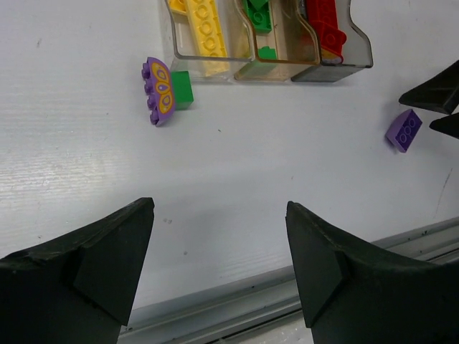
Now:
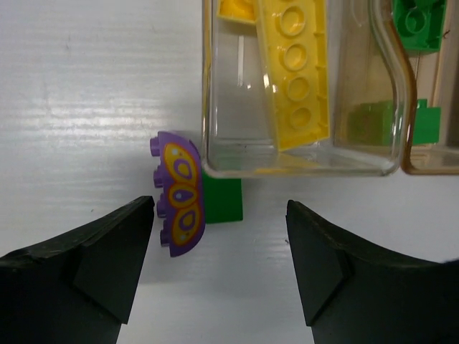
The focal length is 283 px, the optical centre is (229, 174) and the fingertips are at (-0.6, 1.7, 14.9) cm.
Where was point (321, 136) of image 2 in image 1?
[225, 69]
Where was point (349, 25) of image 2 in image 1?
[228, 14]
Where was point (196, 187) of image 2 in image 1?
[169, 83]
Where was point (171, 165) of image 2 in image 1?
[155, 72]
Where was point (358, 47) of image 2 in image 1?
[234, 23]
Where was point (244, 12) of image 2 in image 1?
[180, 8]
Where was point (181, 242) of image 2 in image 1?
[164, 111]
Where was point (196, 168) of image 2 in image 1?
[167, 74]
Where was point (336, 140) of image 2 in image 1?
[234, 73]
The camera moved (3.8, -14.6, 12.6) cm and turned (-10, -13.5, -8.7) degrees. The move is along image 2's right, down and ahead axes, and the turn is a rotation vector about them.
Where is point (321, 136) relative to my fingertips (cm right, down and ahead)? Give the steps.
Same point in image 1: (225, 69)
Lens distortion: small
Without the rotation = (225, 69) rotated by (10, 13.5, 8.7) degrees = (318, 10)
Disparity in y = 10 − 136 = -126 px
Pixels from centre = 10 − 174 = -164 px
Depth = (focal length × move down − pixels from centre × move ahead) ÷ disparity = (283 × (-14.6) − (-164) × 12.6) ÷ (-126) = (-4131.8 − (-2066.4)) ÷ (-126) = -2065.4 ÷ (-126) = 16.4 cm
Right of the camera = (x − centre x) × depth ÷ focal length = (321 − 229) × 16.4 ÷ 283 = 5.3 cm
Down from the camera = (y − centre y) × depth ÷ focal length = (136 − 174) × 16.4 ÷ 283 = -2.2 cm
Offset = (right, down, depth) − fingertips = (5.3, -2.2, 16.4) − (-0.6, 1.7, 14.9) = (5.9, -3.9, 1.5) cm
If I closed now, would that point be between the fingertips? no
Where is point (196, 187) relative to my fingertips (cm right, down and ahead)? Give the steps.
Same point in image 1: (169, 83)
Lens distortion: small
Without the rotation = (169, 83) rotated by (10, 13.5, 8.7) degrees = (254, 23)
Disparity in y = 23 − 187 = -164 px
Pixels from centre = 23 − 174 = -151 px
Depth = (focal length × move down − pixels from centre × move ahead) ÷ disparity = (283 × (-14.6) − (-151) × 12.6) ÷ (-164) = (-4131.8 − (-1902.6)) ÷ (-164) = -2229.2 ÷ (-164) = 13.6 cm
Right of the camera = (x − centre x) × depth ÷ focal length = (196 − 229) × 13.6 ÷ 283 = -1.6 cm
Down from the camera = (y − centre y) × depth ÷ focal length = (187 − 174) × 13.6 ÷ 283 = 0.6 cm
Offset = (right, down, depth) − fingertips = (-1.6, 0.6, 13.6) − (-0.6, 1.7, 14.9) = (-1.0, -1.1, -1.3) cm
If I closed now, would that point be between the fingertips? maybe
